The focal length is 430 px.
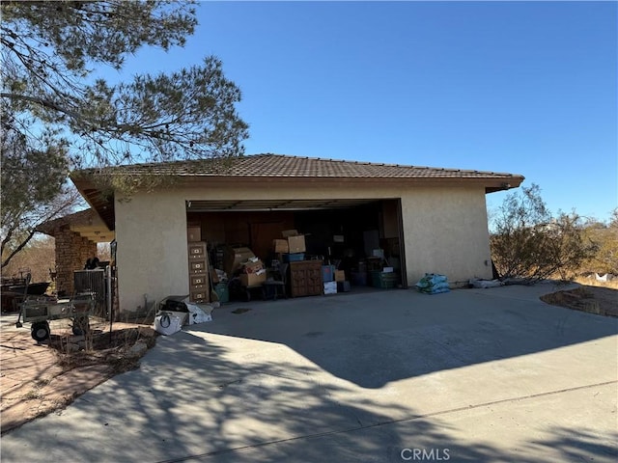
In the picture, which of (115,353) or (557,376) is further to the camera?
(115,353)

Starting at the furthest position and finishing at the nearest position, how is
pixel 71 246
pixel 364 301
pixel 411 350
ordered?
pixel 71 246
pixel 364 301
pixel 411 350

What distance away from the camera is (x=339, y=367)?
557 cm

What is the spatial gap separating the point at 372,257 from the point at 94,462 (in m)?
11.3

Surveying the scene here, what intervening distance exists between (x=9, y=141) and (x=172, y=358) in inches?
147

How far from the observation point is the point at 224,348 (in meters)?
6.55

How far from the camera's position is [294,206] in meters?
14.1

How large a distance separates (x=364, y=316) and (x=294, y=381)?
3481 millimetres

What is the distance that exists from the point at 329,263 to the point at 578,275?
1083 centimetres

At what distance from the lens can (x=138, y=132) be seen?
652 cm

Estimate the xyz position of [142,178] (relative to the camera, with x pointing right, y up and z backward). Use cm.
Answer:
(-306, 97, -791)

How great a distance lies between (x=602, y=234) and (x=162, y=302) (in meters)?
18.1

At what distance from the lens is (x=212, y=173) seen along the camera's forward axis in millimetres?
8703

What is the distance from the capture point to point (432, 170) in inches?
534

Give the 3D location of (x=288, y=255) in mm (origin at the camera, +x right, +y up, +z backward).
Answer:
(-576, -656, -11938)

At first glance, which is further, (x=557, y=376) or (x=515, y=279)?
(x=515, y=279)

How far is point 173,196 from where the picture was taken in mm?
9766

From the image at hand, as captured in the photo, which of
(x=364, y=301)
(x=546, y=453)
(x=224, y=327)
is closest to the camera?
(x=546, y=453)

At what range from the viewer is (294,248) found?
11906mm

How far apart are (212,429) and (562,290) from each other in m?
10.5

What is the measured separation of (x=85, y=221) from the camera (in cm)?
1723

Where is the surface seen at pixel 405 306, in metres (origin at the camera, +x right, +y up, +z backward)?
(2.06, -1.61, -9.24)

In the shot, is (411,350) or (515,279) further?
(515,279)
